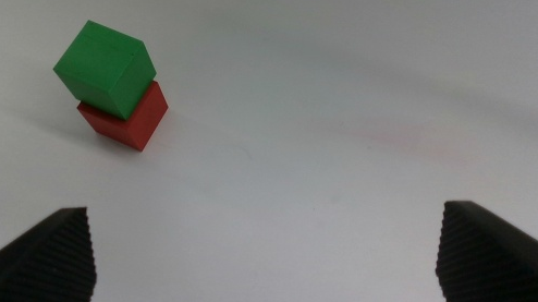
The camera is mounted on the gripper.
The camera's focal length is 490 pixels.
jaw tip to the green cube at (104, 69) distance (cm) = 29.1
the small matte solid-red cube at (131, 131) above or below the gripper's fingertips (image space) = above
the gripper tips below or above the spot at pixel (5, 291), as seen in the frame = above
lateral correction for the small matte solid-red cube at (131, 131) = left
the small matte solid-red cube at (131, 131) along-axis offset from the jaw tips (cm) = 28.3
